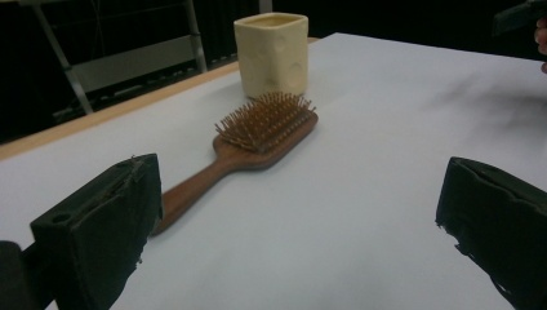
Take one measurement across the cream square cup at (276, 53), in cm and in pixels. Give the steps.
Actual span ≈ 9.9 cm
Edges: (238, 56), (308, 52)
Span in pixels = √((308 - 238)² + (56 - 52)²) = 70 px
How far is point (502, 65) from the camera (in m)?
0.48
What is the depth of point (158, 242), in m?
0.23
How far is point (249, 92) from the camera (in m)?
0.43
